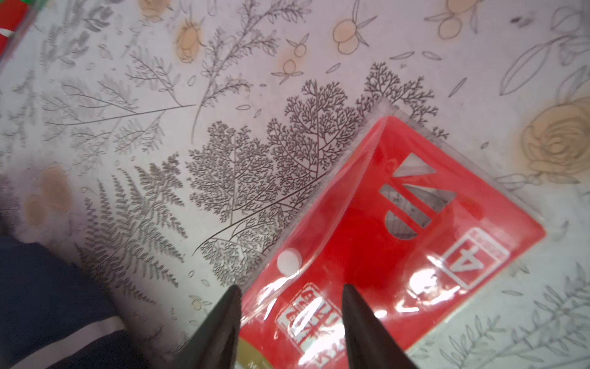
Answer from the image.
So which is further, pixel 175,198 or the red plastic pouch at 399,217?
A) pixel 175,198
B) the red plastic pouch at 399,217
A
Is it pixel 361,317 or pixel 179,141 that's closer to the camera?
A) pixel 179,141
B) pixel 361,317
B
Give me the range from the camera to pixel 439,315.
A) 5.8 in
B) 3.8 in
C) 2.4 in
B
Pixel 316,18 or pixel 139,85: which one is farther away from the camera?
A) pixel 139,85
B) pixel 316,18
A
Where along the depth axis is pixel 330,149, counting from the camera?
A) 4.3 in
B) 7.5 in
A
